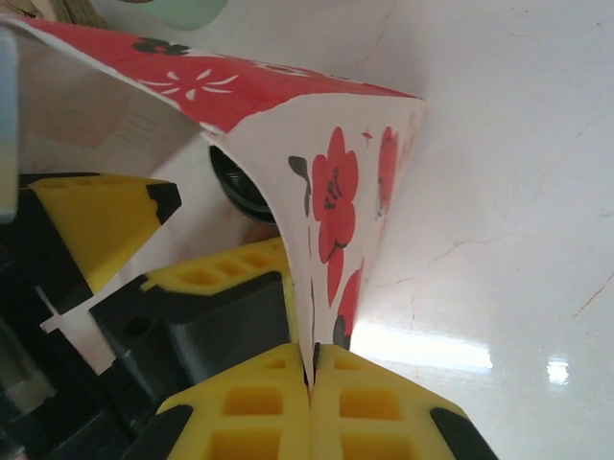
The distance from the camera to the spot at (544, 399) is 31.0 centimeters.
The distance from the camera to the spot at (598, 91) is 26.3 centimeters.
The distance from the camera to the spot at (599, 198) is 27.3 centimeters.
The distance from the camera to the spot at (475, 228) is 30.6 centimeters.
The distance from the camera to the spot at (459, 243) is 31.3 centimeters.
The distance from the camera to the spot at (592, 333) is 29.0 centimeters.
